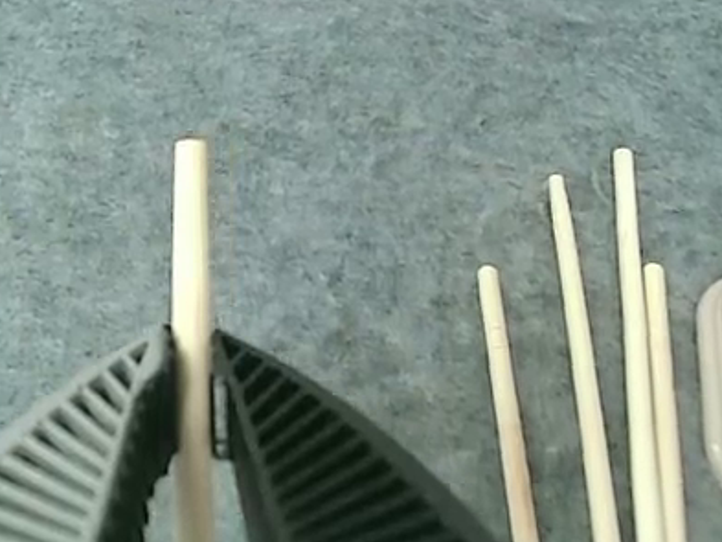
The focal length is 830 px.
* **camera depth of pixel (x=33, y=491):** 3.5 inches
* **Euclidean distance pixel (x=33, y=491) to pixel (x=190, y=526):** 1.9 inches
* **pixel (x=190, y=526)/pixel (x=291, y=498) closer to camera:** pixel (x=291, y=498)
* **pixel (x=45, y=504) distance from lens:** 3.4 inches
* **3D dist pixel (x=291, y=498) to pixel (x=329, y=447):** 0.4 inches
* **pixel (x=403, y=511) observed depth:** 3.7 inches
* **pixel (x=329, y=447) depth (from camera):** 4.1 inches
